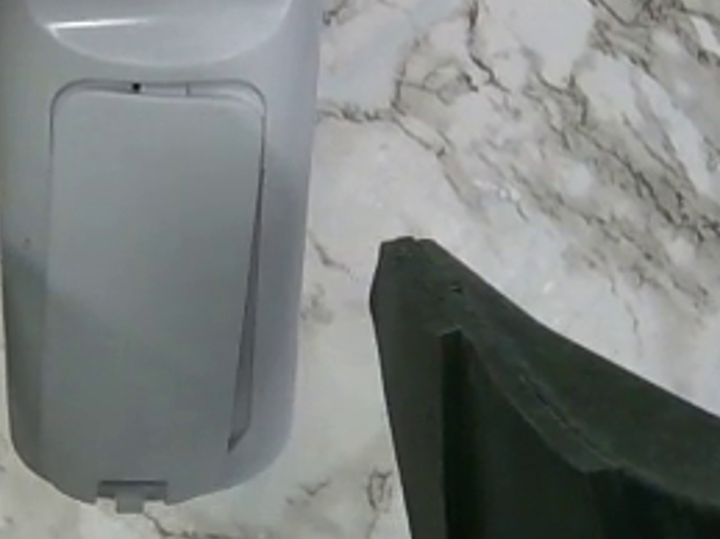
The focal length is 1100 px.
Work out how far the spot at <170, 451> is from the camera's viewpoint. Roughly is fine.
16 centimeters

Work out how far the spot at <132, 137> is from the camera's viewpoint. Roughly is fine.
14 centimeters

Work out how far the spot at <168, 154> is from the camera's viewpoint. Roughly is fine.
14 centimeters

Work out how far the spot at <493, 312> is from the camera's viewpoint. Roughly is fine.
11 centimeters

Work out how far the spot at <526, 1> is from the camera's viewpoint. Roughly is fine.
35 centimeters

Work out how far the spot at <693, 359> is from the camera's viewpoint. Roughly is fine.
37 centimeters

